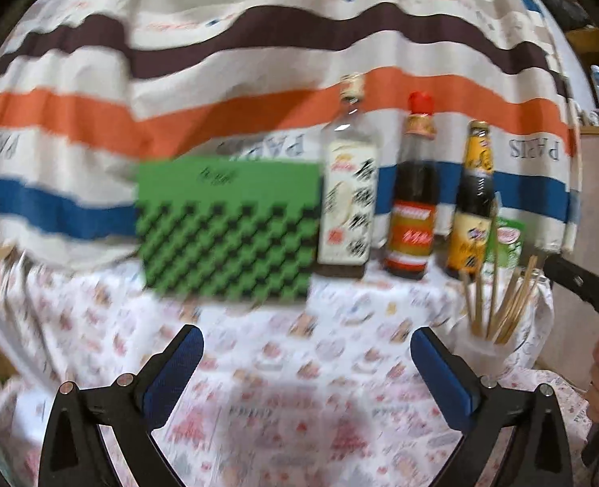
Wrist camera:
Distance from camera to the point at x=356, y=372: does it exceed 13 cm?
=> yes
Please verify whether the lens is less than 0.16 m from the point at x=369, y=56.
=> no
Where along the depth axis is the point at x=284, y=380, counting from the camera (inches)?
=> 11.4 in
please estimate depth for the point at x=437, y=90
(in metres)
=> 0.279 m
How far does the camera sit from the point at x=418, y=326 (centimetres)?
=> 29.1 cm
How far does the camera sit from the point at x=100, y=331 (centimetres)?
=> 24.8 cm
